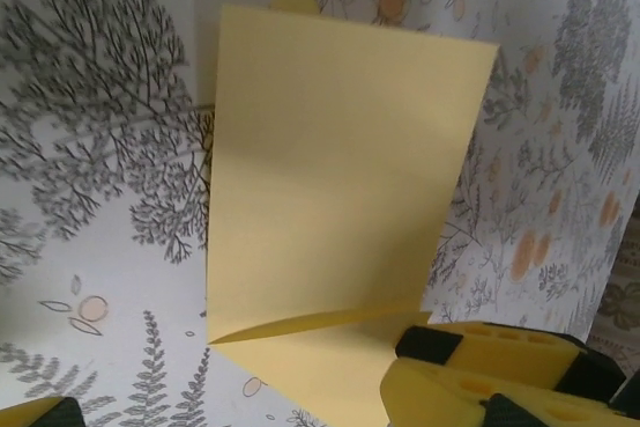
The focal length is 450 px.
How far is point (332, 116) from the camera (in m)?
0.14
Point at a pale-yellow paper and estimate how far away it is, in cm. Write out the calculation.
Pixel: (345, 119)
Edge pixels: (268, 384), (361, 24)
Span in the image = √((361 - 268)² + (384 - 24)²) = 372 px
Real span ≈ 12.7 cm
Depth = focal length · real span / span in the image = 450 · 12.7 / 372 = 15.4 cm
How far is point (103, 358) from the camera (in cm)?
12.4
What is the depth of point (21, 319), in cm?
10.7
